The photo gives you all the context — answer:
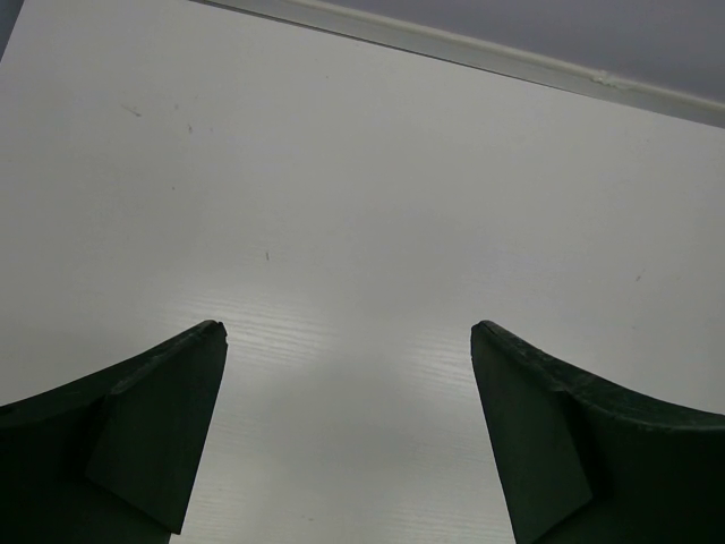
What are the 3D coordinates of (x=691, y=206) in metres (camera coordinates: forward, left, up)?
(0.464, -0.345, 0.076)

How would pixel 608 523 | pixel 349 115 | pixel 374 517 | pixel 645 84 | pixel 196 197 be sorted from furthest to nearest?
pixel 645 84
pixel 349 115
pixel 196 197
pixel 374 517
pixel 608 523

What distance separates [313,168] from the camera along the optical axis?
1.390ft

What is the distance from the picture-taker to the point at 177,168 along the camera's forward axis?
408mm

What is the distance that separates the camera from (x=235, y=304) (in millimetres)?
390

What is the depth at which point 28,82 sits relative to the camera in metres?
0.408

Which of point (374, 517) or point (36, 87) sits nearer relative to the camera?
point (374, 517)

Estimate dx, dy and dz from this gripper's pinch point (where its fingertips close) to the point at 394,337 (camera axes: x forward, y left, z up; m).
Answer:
(0.251, -0.032, -0.037)

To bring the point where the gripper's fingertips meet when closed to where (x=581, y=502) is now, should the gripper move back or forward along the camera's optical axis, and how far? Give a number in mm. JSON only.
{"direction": "back", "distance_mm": 74}

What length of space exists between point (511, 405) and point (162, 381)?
0.280 feet

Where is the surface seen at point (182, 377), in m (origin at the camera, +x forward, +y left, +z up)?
(0.115, 0.048, -0.026)

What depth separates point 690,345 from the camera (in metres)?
0.433

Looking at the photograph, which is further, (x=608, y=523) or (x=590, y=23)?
(x=590, y=23)

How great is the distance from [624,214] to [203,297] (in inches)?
16.64

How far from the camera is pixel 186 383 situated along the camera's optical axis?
0.117 meters

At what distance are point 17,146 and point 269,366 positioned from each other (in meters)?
0.302

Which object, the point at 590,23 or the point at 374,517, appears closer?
the point at 374,517

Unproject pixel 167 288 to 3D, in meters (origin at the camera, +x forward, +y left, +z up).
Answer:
(0.386, 0.174, -0.009)

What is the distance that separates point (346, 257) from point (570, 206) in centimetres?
23.5

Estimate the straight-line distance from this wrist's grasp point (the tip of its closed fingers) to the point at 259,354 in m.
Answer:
0.255

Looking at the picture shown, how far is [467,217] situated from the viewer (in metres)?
0.432

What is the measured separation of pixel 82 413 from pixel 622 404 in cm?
9.3

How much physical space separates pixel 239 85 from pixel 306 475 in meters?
0.367

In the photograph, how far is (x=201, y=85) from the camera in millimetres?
427

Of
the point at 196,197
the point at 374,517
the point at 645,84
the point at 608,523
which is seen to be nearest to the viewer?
the point at 608,523

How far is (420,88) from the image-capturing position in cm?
45.4

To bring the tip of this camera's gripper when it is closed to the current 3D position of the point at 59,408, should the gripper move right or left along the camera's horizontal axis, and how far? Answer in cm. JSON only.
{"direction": "left", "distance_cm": 4.8}
